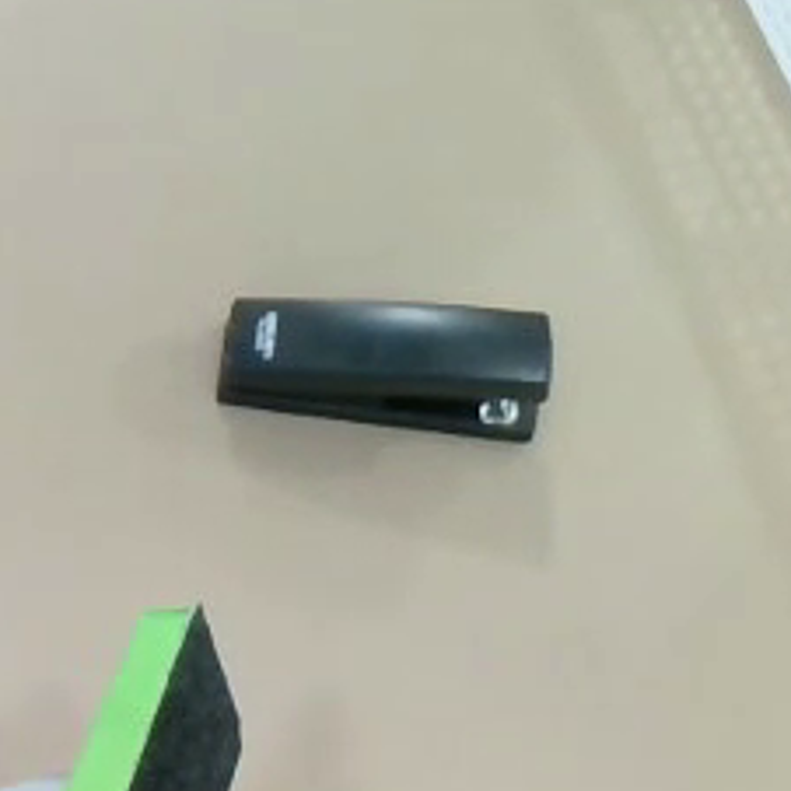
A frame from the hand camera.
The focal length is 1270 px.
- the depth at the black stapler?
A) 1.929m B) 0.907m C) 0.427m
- C)
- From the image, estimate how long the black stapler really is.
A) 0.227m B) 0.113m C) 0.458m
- B)
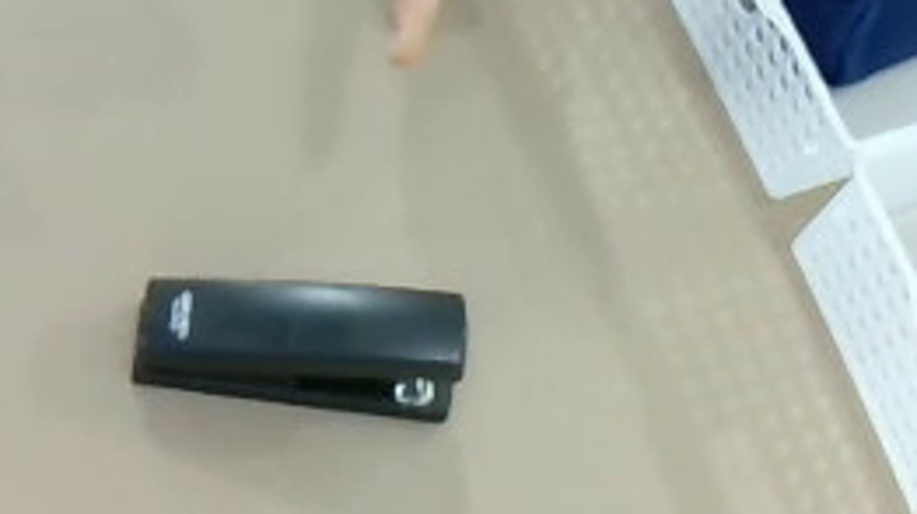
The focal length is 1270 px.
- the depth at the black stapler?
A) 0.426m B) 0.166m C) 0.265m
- A)
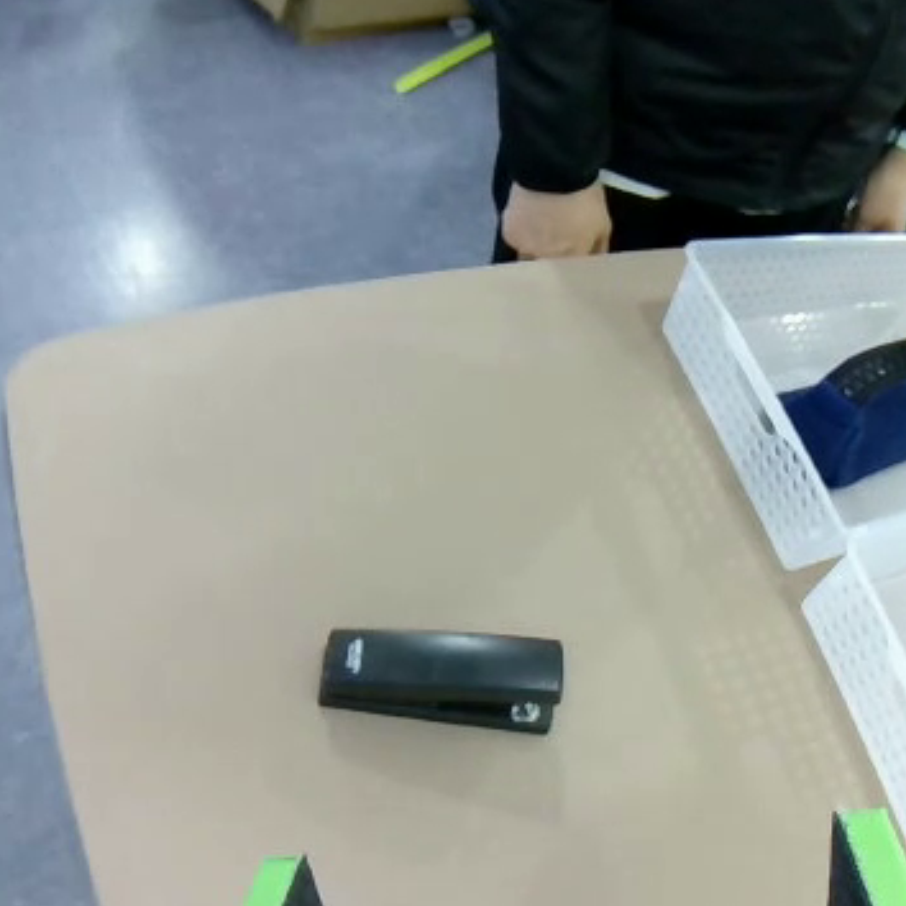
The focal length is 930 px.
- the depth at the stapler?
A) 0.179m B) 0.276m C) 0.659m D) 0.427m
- D)
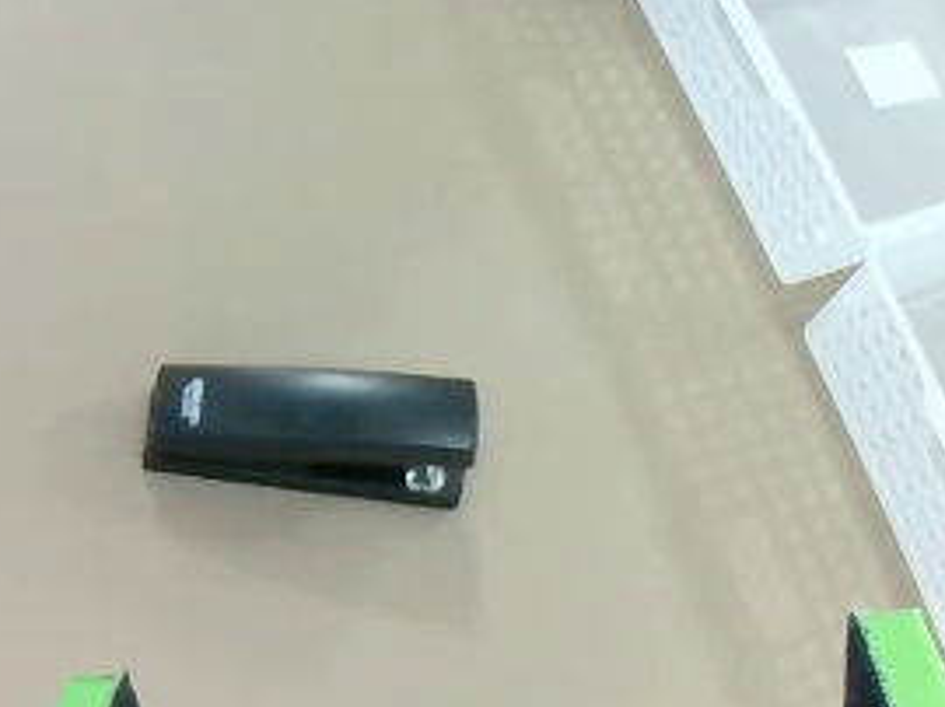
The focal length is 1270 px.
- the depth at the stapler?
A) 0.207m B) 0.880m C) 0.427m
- C)
